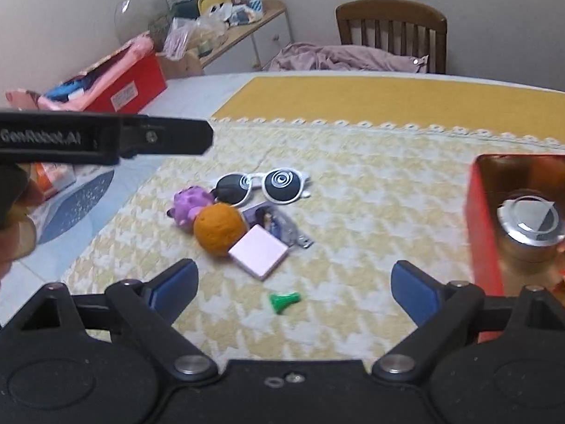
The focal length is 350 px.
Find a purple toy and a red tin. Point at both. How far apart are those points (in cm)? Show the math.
Purple toy: at (190, 206), depth ~ 37.0 cm
Red tin: at (485, 229), depth ~ 24.4 cm
Gap in the image plane ~ 26.7 cm
Depth gap = 37.0 - 24.4 = 12.6 cm
Straight-line distance = sqrt(gap in the image plane**2 + depth gap**2) = sqrt(26.7**2 + 12.6**2) = 29.5 cm
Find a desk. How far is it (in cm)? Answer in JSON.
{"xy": [397, 192], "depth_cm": 38.2}
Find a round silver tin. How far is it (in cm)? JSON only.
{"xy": [531, 222], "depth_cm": 26.5}
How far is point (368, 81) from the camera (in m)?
0.61
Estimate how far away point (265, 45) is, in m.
1.13
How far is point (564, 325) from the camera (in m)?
0.06
